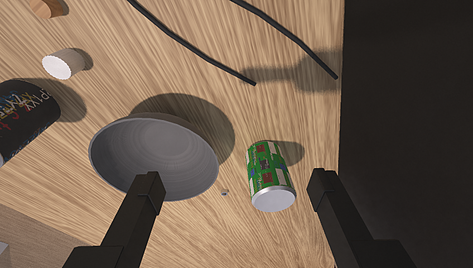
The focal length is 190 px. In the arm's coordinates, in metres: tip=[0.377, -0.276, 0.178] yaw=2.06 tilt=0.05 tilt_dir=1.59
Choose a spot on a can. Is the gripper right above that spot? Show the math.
Can: at (269, 177)
Where the gripper would land: (228, 75)
Offset right in the picture ≈ 0.057 m
Offset up in the picture ≈ -0.133 m
Picture right, in the arm's axes = (cos(yaw), sin(yaw)) = (cos(2.06), sin(2.06)) = (-0.470, 0.883)
Picture up, in the arm's axes = (-sin(yaw), cos(yaw)) = (-0.883, -0.470)
Move = offset right · picture right + offset up · picture up = 0.057 · (-0.470, 0.883) + (-0.133) · (-0.883, -0.470) = (0.091, 0.113) m
Goal = tip + move = (0.377, -0.276) + (0.091, 0.113) = (0.468, -0.163) m
Distance to move = √(0.091² + 0.113²) = 0.145 m
Lined up (within 0.02 m)? 0.145 ≥ 0.02, so no
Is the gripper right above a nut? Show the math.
Nut: at (224, 192)
Where the gripper would land: (228, 75)
Offset right in the picture ≈ -0.018 m
Offset up in the picture ≈ -0.286 m
Picture right, in the arm's axes = (cos(yaw), sin(yaw)) = (cos(2.06), sin(2.06)) = (-0.470, 0.883)
Picture up, in the arm's axes = (-sin(yaw), cos(yaw)) = (-0.883, -0.470)
Move = offset right · picture right + offset up · picture up = -0.018 · (-0.470, 0.883) + (-0.286) · (-0.883, -0.470) = (0.261, 0.119) m
Goal = tip + move = (0.377, -0.276) + (0.261, 0.119) = (0.638, -0.157) m
Distance to move = √(0.261² + 0.119²) = 0.287 m
Lined up (within 0.02 m)? 0.287 ≥ 0.02, so no
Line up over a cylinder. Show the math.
Cylinder: at (46, 8)
Where the gripper would land: (228, 75)
Offset right in the picture ≈ -0.191 m
Offset up in the picture ≈ 0.087 m
Picture right, in the arm's axes = (cos(yaw), sin(yaw)) = (cos(2.06), sin(2.06)) = (-0.470, 0.883)
Picture up, in the arm's axes = (-sin(yaw), cos(yaw)) = (-0.883, -0.470)
Move = offset right · picture right + offset up · picture up = -0.191 · (-0.470, 0.883) + 0.087 · (-0.883, -0.470) = (0.013, -0.210) m
Goal = tip + move = (0.377, -0.276) + (0.013, -0.210) = (0.390, -0.486) m
Distance to move = √(0.013² + (-0.210)²) = 0.210 m
Lined up before moving (within 0.02 m)? 0.210 ≥ 0.02, so no
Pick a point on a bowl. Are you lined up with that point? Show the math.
Bowl: at (155, 153)
Where the gripper would land: (228, 75)
Offset right in the picture ≈ -0.146 m
Offset up in the picture ≈ -0.149 m
Picture right, in the arm's axes = (cos(yaw), sin(yaw)) = (cos(2.06), sin(2.06)) = (-0.470, 0.883)
Picture up, in the arm's axes = (-sin(yaw), cos(yaw)) = (-0.883, -0.470)
Move = offset right · picture right + offset up · picture up = -0.146 · (-0.470, 0.883) + (-0.149) · (-0.883, -0.470) = (0.200, -0.059) m
Goal = tip + move = (0.377, -0.276) + (0.200, -0.059) = (0.577, -0.335) m
Distance to move = √(0.200² + (-0.059)²) = 0.209 m
Lined up (within 0.02 m)? 0.209 ≥ 0.02, so no
